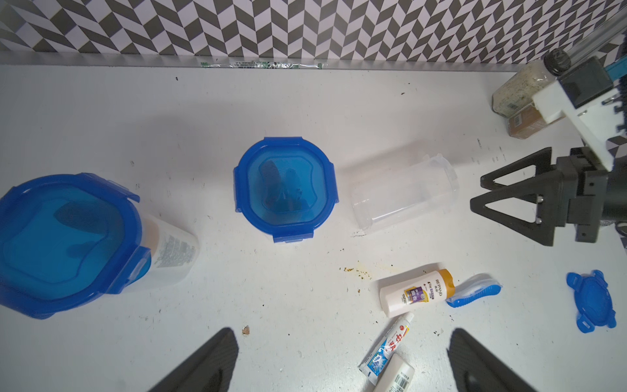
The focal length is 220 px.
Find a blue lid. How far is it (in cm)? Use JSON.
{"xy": [284, 174], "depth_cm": 19.7}
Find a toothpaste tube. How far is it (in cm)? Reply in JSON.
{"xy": [379, 355], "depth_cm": 31.0}
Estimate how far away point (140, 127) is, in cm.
31.3
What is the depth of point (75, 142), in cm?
29.2
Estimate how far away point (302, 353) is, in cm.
29.7
